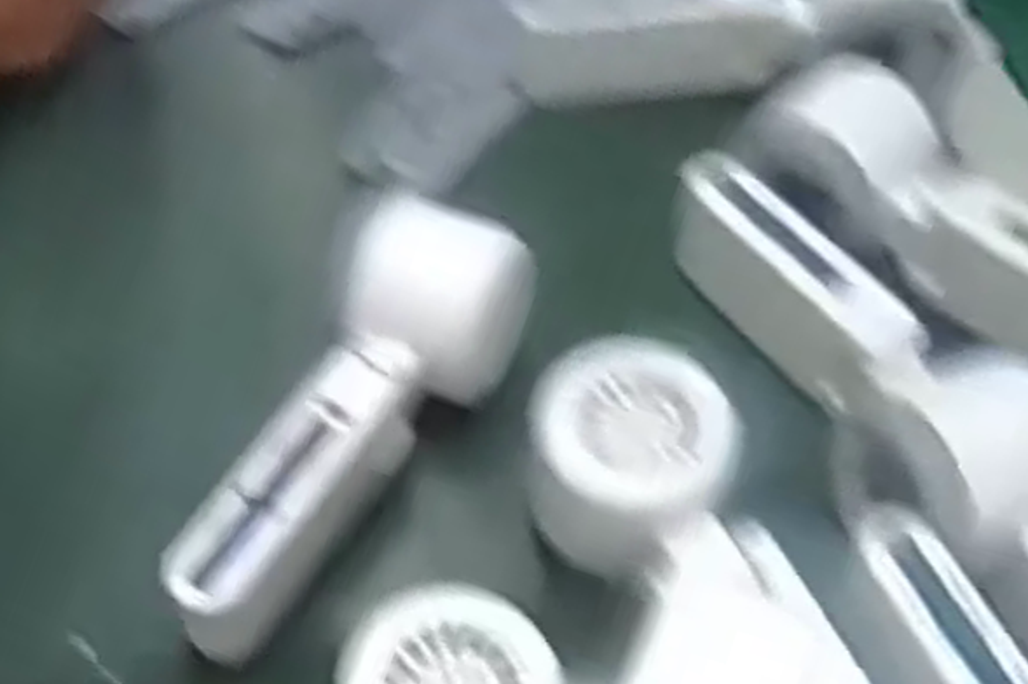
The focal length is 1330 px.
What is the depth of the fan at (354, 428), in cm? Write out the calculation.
Opposite edges: (480, 218), (213, 662)
True size ≈ 16.3 cm
Size in the image = √((480 - 213)² + (662 - 218)²) = 518 px
Depth = focal length · true size / size in the image = 1330 · 16.3 / 518 = 41.9 cm
